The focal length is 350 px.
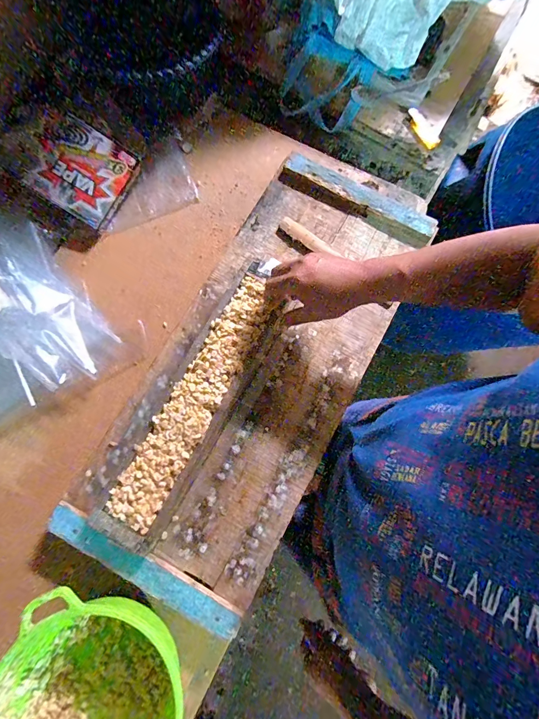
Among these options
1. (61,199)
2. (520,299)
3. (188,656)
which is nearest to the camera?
(520,299)

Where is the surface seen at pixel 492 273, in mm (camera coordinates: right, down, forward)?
(232, -89, 364)

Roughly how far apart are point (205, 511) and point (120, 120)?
644mm

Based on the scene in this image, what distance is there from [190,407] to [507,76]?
2279 millimetres

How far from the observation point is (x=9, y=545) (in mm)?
485

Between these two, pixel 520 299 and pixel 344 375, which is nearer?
pixel 520 299

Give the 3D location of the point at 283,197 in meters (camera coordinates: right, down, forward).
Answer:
(0.023, -0.274, 0.593)

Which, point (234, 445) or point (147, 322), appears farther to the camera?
point (147, 322)

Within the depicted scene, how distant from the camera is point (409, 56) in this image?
65.2 cm

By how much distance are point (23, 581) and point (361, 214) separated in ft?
2.44

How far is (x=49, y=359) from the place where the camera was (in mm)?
505

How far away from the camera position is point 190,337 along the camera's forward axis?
0.54 m

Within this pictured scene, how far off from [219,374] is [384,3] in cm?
68.2

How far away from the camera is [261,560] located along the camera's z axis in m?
0.47

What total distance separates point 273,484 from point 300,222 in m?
0.41

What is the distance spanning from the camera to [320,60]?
0.63 meters

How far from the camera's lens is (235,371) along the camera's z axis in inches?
19.36

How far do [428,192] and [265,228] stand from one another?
348 mm

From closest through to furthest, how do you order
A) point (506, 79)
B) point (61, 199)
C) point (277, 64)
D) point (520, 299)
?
point (520, 299) < point (61, 199) < point (277, 64) < point (506, 79)

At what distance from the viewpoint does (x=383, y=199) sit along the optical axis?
596 millimetres

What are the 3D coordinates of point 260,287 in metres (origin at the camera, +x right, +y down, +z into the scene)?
(-0.014, -0.105, 0.515)

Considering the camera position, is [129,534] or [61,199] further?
[61,199]

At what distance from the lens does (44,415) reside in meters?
0.53
